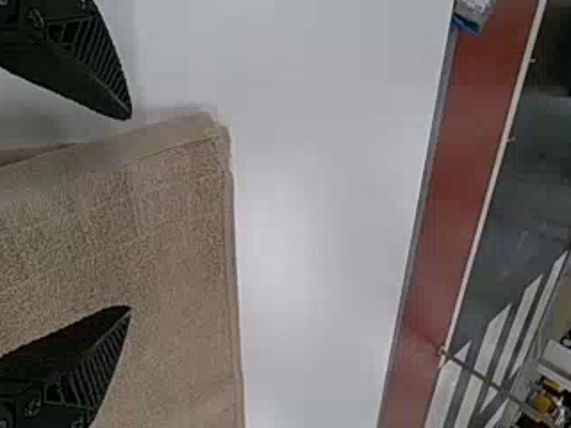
- In this picture, how far from the camera is the spot at (520, 170)?
[1] 2.0 m [2] 1.3 m [3] 3.1 m [4] 0.8 m
- [3]
- What depth does the camera see the spot at (416, 264) at?
[1] 2.4 m [2] 3.8 m
- [1]
- The spot at (546, 38) vs the spot at (448, 54): is the first one nearer the camera?
[1] No [2] Yes
- [1]
- If you measured from the camera, would the spot at (9, 261) or the spot at (284, 327) be closer?
[1] the spot at (9, 261) [2] the spot at (284, 327)
- [1]
- is the spot at (275, 54) closer than 0.5 m to the camera
[1] No [2] Yes
- [2]
